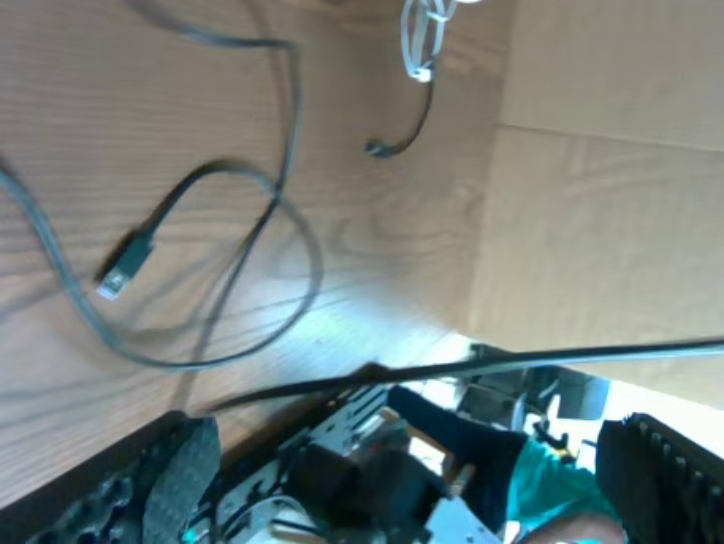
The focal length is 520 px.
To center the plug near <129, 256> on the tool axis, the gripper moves 173 millimeters left and 66 millimeters down.
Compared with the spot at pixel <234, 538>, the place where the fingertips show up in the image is higher.
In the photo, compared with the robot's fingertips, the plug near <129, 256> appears higher.
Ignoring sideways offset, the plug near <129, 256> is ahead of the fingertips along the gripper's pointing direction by 215 millimeters.
